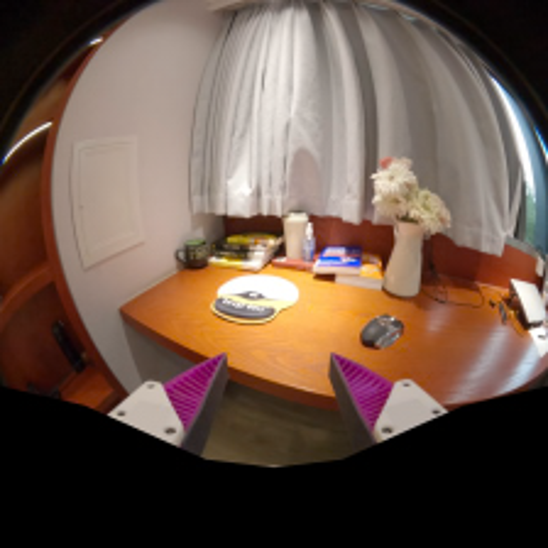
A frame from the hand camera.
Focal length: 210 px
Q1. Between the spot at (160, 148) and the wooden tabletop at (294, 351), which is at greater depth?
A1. The more distant is the spot at (160, 148).

